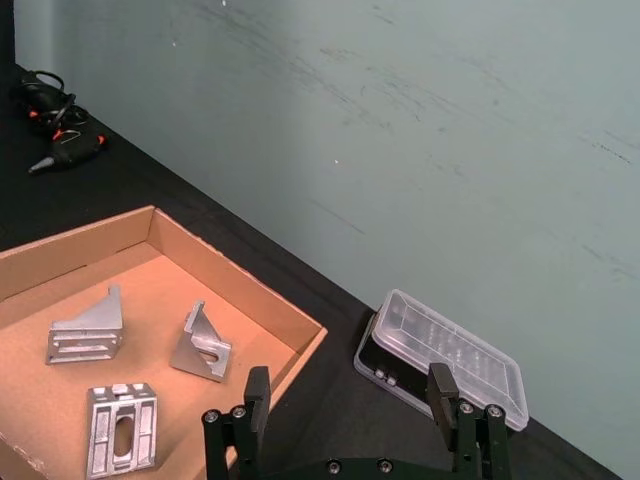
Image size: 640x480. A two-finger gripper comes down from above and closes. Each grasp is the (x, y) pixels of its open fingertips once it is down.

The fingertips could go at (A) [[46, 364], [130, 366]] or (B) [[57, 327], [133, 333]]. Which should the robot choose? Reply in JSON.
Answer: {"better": "B", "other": "slips"}

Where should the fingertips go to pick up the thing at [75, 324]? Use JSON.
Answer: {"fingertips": [[20, 364], [137, 304]]}

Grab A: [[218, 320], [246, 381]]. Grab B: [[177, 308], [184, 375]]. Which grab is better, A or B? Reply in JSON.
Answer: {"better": "B", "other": "slips"}

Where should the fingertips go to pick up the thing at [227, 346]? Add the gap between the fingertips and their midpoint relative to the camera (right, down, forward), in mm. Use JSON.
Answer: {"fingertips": [[163, 366], [229, 325]], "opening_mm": 68, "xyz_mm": [-91, 79, 299]}

